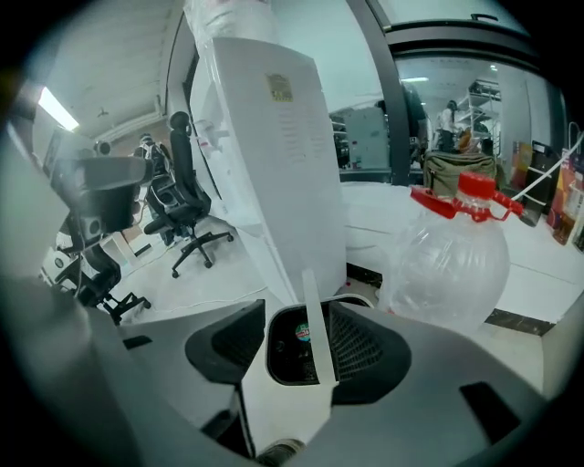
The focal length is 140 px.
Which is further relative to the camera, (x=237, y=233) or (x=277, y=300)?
(x=237, y=233)

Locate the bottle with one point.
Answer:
(452, 270)

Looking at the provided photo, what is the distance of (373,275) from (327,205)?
387 millimetres

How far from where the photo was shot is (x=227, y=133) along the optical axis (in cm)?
23.5

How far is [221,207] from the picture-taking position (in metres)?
1.584

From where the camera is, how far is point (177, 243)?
5.483ft

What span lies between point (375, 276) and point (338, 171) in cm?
44.8

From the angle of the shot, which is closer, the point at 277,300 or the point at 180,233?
the point at 277,300

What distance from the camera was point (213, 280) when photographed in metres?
0.866

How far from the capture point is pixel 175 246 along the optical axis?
1.568 m

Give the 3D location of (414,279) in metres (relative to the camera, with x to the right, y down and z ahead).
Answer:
(0.198, 0.076, 0.178)

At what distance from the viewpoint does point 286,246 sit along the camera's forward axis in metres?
0.313

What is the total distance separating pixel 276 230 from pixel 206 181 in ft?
8.188

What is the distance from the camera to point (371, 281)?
21.31 inches

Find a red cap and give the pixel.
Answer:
(476,185)

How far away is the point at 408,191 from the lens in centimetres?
44.6

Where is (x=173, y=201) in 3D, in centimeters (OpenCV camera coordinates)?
(-115.4, -30.9, 103.4)

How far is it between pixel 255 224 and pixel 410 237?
0.989 feet

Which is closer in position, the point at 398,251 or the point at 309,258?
the point at 398,251
